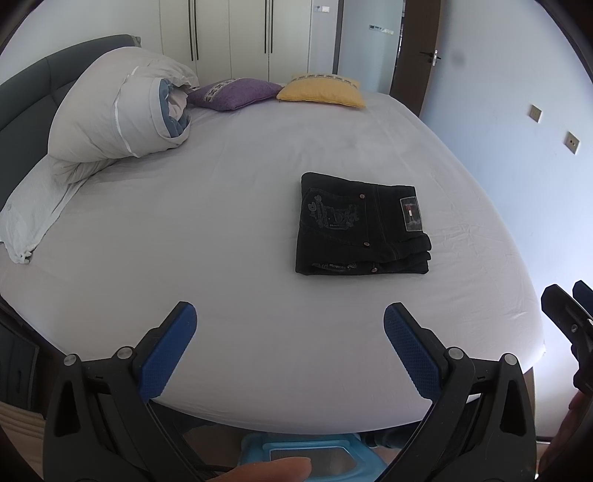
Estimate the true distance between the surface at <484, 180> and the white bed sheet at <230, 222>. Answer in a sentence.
The actual distance between the surface at <484, 180> and the white bed sheet at <230, 222> is close to 185.5 centimetres.
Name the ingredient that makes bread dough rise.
yeast
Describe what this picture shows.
A gripper's two blue-padded jaws are in front of a bed with a white sheet, a folded dark garment, a bunched-up duvet and two cushions, with cupboards and a door behind.
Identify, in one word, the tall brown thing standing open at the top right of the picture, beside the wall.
Door
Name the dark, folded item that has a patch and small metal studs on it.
folded black denim garment
